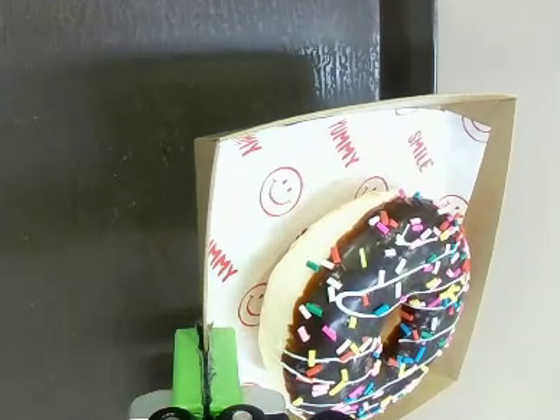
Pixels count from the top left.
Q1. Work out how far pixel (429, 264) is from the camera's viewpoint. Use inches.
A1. I'd say 7 inches.

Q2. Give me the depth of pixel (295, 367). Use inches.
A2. It's about 7 inches away.

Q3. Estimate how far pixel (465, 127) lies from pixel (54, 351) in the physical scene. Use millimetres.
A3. ~231 millimetres

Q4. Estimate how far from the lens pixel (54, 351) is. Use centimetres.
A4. I'd estimate 26 centimetres.

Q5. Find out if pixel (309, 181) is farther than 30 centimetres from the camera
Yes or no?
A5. no

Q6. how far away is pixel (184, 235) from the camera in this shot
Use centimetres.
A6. Looks like 26 centimetres.

